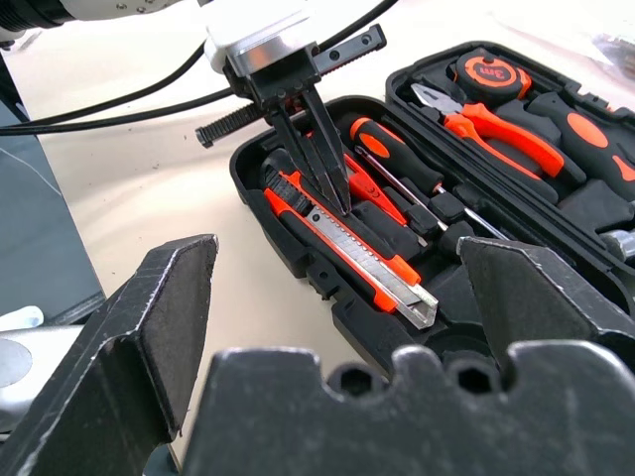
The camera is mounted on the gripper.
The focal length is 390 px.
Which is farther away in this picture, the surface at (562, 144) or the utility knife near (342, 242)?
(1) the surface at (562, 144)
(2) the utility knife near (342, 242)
1
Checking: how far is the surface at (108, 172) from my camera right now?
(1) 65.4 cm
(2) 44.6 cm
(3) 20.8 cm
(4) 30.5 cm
4
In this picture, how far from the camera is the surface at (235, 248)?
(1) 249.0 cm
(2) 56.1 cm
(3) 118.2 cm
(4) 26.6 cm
4
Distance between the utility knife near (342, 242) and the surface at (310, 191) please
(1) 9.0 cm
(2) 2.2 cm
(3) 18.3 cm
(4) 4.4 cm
4
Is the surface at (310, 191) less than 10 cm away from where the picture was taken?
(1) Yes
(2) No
2
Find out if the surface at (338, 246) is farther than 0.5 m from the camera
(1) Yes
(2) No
2
